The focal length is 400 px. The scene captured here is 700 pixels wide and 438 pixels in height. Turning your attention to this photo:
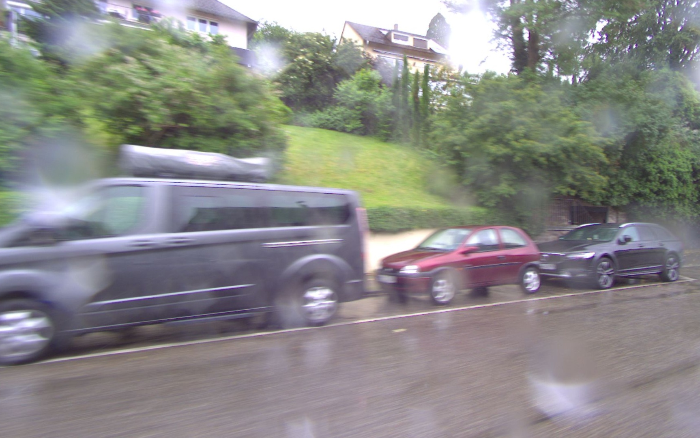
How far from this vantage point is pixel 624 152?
654 inches

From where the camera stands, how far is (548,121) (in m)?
12.7

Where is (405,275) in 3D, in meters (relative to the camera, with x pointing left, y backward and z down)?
(-1.01, -7.29, 0.99)

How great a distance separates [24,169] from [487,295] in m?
9.54

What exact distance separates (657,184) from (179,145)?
64.3ft

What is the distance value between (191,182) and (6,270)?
220 cm

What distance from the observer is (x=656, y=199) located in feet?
58.9

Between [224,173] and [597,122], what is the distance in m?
14.5

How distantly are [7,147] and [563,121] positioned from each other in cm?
1363

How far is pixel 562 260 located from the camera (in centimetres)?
921

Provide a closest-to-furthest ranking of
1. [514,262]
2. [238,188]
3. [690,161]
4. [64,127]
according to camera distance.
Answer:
1. [238,188]
2. [514,262]
3. [64,127]
4. [690,161]

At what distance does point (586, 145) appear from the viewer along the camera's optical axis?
11521 millimetres

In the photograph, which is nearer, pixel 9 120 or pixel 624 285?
pixel 9 120

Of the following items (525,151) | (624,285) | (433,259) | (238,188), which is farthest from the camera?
(525,151)

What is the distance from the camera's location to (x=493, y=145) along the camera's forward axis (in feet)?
39.1

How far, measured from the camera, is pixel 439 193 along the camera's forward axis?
14.3m

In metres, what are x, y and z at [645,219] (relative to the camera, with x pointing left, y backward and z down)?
(-13.92, -18.48, 0.05)

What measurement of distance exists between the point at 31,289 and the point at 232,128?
6427mm

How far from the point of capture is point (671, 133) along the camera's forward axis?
19337mm

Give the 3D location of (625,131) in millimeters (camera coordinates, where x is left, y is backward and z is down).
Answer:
(-10421, -14804, -3186)

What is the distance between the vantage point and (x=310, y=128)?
904 inches

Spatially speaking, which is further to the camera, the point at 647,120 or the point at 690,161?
the point at 690,161

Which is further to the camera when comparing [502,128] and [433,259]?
[502,128]
